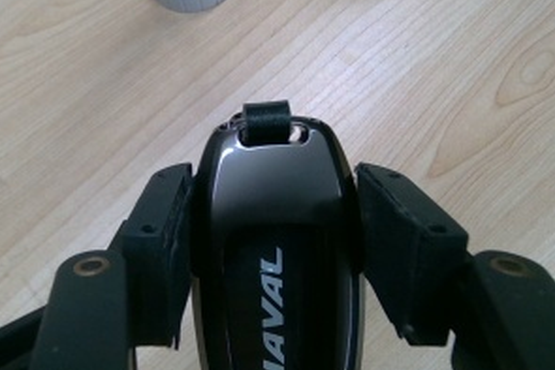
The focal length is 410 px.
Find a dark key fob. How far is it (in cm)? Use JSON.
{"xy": [275, 224], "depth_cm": 9.2}
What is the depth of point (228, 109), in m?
0.236
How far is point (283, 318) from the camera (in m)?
0.092
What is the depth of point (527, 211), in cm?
21.2
